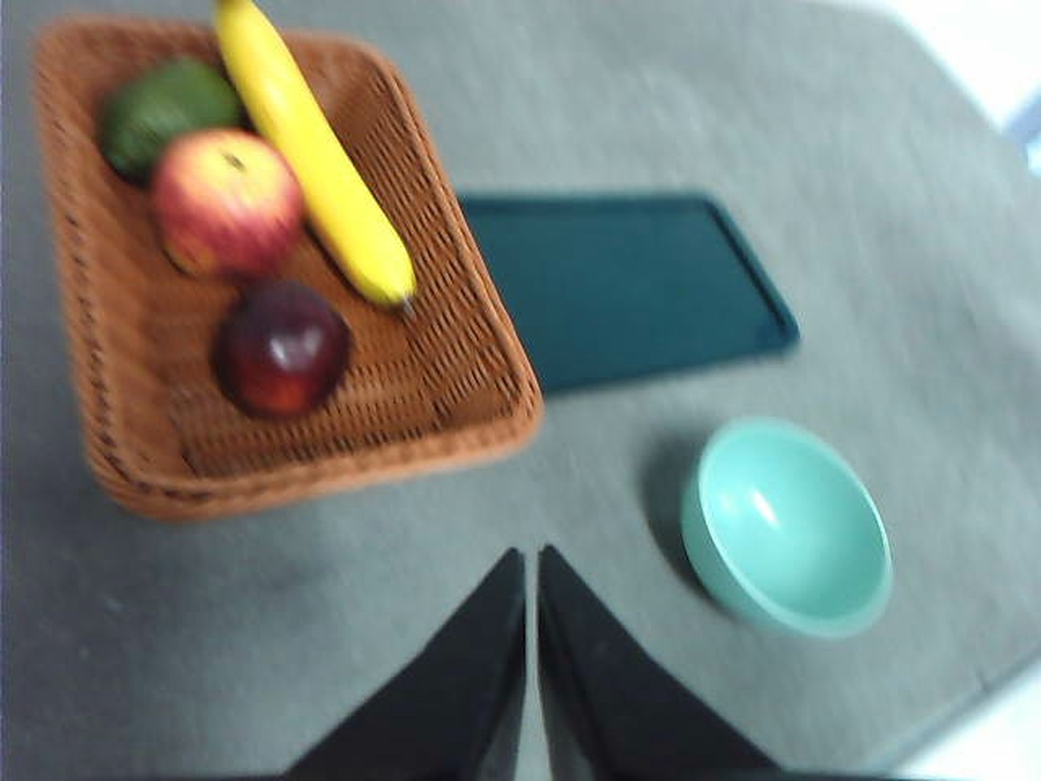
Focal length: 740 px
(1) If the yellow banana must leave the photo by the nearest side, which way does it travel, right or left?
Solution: Left
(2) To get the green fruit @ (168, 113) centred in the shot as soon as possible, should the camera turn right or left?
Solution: Left
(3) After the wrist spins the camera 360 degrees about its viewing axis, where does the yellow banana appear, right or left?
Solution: Left
